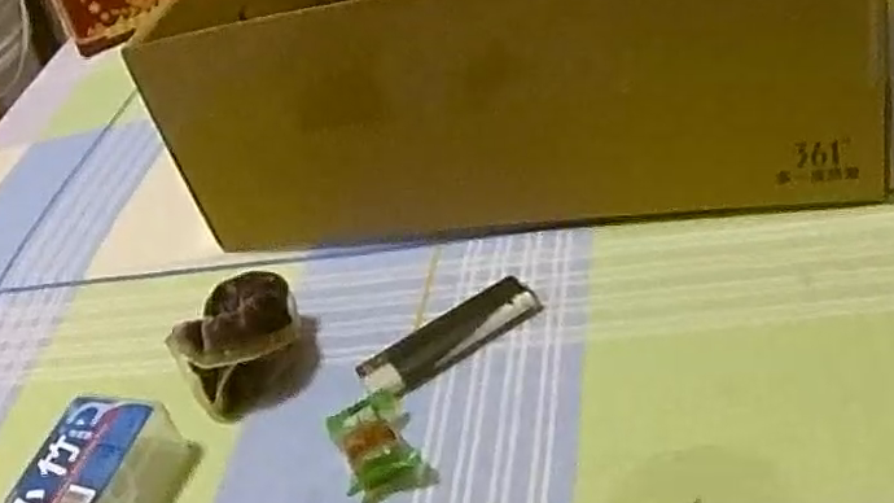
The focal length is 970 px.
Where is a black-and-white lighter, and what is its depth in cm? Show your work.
Position in the image: (451, 329)
Edges: (368, 389), (531, 289)
Size in the image = √((531 − 368)² + (389 − 289)²) = 191 px
Real size ≈ 8.1 cm
Distance from the camera = focal length × real size ÷ size in the image = 970 × 8.1 ÷ 191 = 41.1 cm
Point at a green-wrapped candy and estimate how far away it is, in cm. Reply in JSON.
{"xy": [380, 453], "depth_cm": 35.7}
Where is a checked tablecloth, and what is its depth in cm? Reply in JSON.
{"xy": [788, 431], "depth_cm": 34.0}
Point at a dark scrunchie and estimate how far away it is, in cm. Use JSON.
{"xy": [244, 342], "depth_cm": 39.3}
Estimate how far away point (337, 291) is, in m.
0.457
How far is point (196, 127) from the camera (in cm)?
43.6
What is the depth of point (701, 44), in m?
0.370
